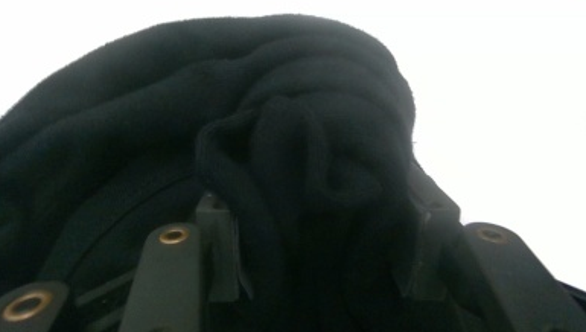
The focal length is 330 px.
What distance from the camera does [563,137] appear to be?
21.2 cm

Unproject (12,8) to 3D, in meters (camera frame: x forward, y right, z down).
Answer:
(0.187, -0.166, -0.093)

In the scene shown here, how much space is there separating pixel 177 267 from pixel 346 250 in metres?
0.040

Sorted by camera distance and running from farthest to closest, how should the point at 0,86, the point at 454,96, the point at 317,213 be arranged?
the point at 454,96, the point at 0,86, the point at 317,213

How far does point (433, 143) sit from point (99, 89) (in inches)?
6.56

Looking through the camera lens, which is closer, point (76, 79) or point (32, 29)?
point (76, 79)

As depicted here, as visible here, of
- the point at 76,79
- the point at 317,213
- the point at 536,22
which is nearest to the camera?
the point at 317,213

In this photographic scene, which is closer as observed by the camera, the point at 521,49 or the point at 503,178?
the point at 503,178

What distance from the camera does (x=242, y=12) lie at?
220 mm

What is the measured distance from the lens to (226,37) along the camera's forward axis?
0.110 meters

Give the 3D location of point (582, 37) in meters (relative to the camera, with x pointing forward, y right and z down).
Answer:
(0.280, 0.241, -0.107)

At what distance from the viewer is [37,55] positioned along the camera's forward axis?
173 millimetres

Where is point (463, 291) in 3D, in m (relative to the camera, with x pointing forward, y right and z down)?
(0.066, 0.033, 0.024)

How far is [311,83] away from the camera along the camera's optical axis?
0.086m

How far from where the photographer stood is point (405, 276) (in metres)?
0.080

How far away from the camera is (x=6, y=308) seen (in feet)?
0.171

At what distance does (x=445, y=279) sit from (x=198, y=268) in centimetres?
5.4

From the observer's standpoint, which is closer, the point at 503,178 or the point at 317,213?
the point at 317,213

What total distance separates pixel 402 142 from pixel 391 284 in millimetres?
36

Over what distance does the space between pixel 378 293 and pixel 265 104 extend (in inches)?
2.16

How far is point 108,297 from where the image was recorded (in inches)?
2.49

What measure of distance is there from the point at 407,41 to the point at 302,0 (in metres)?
0.081

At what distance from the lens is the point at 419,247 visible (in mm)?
77
